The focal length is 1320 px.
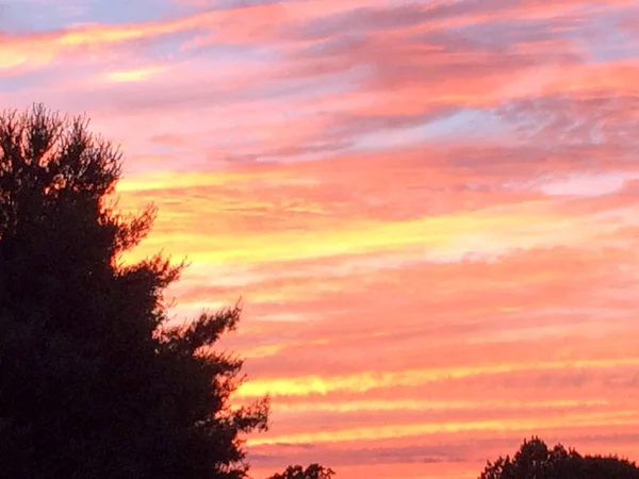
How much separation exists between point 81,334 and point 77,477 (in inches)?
155

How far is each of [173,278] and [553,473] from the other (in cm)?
3638

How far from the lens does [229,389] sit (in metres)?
40.5

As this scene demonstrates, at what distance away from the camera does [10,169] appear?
35.4m

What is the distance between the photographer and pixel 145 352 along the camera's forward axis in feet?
108

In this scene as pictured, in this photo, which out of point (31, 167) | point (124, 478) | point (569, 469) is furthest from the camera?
point (569, 469)

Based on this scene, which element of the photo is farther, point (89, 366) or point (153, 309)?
point (153, 309)

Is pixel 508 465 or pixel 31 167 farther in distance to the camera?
pixel 508 465

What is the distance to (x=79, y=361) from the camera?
29.7 meters

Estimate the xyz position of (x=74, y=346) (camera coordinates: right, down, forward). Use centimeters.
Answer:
(-564, 246, 3027)

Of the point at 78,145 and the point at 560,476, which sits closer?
the point at 78,145

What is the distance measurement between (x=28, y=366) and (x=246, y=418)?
1100 centimetres

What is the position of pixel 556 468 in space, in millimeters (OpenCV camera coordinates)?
(12331, 11943, 68562)

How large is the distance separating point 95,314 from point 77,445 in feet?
11.7

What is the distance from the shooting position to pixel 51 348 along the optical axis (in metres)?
29.6

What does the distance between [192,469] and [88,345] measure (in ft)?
14.6

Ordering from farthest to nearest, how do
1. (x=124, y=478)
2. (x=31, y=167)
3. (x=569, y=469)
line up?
(x=569, y=469)
(x=31, y=167)
(x=124, y=478)

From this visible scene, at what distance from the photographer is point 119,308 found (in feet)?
106

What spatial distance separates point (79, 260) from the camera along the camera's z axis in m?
32.5

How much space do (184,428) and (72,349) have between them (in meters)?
4.01

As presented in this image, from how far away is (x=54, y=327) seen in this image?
1248 inches

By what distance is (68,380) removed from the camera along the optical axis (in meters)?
30.0

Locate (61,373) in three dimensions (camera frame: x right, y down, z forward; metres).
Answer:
(-5.80, 3.00, 29.58)
